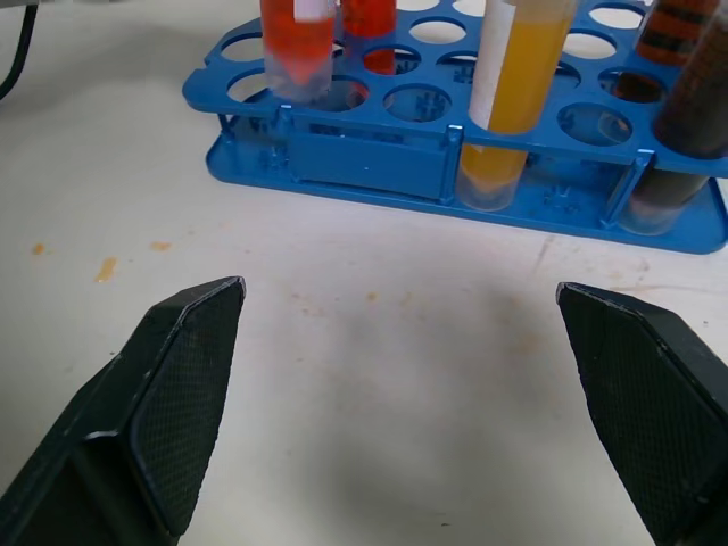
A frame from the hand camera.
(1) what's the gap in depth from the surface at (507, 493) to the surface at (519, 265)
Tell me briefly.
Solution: My estimate is 5.6 cm.
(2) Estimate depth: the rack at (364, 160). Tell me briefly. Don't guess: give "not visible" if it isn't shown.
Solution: Maybe 20.0 cm.
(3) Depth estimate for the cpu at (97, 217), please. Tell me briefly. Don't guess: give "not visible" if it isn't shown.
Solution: not visible
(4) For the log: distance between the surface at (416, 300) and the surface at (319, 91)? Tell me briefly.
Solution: Somewhere around 10.0 cm.
